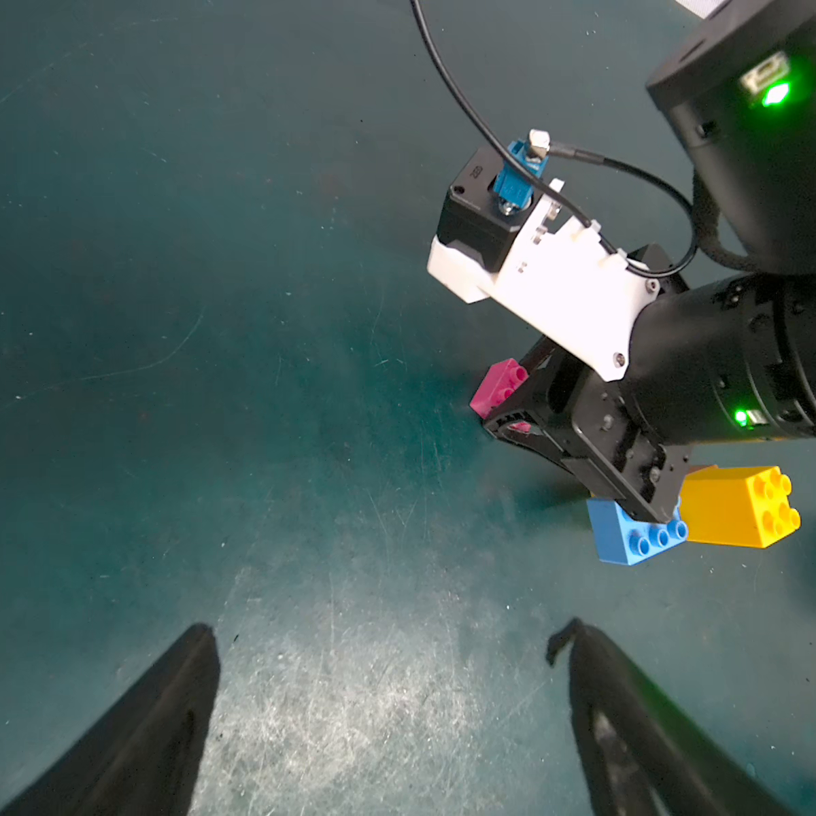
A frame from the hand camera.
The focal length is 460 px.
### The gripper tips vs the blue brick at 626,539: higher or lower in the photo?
lower

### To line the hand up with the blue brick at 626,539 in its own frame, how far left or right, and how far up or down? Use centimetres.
right 11.8, down 7.5

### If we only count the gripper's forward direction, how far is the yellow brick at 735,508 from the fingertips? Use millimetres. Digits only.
117

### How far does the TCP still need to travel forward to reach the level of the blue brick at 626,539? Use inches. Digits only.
4.4

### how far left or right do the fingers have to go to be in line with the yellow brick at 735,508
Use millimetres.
right 171

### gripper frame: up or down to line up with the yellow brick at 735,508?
down

